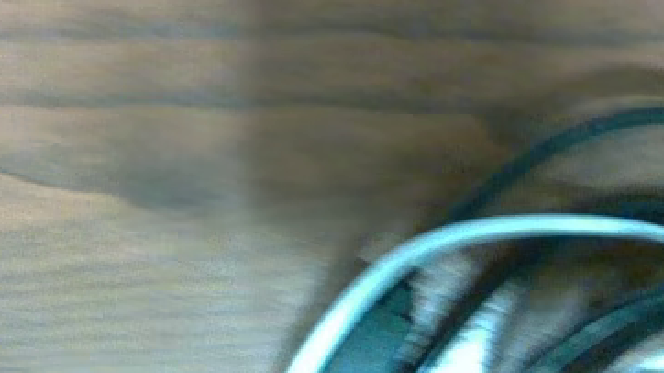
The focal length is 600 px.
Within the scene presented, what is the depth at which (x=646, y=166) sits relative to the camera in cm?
11.8

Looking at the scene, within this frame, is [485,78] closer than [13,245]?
Yes

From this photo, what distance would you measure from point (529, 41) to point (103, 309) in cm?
11.1

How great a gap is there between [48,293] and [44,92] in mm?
46

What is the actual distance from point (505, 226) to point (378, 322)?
1.34 inches

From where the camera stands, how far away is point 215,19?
12.8cm

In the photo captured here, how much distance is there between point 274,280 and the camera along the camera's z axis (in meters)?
0.133

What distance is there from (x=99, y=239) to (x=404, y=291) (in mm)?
70

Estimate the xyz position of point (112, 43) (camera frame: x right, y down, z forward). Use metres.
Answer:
(-0.047, -0.031, 0.131)

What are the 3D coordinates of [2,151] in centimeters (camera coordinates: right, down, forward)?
(-7.5, -0.8, 13.9)

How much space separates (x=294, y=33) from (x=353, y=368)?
0.073 meters

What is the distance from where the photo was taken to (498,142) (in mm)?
122

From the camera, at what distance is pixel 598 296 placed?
123 millimetres

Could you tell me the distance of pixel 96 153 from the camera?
0.135m

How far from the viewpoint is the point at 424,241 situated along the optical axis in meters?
0.126

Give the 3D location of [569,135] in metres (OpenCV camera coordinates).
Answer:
(0.048, -0.010, 0.119)

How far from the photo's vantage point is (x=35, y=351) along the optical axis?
0.472 feet

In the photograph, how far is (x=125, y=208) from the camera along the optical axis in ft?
0.446

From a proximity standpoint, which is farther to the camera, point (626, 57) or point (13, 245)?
point (13, 245)

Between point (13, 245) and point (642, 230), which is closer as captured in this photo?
point (642, 230)

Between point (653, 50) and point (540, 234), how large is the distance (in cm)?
4.2
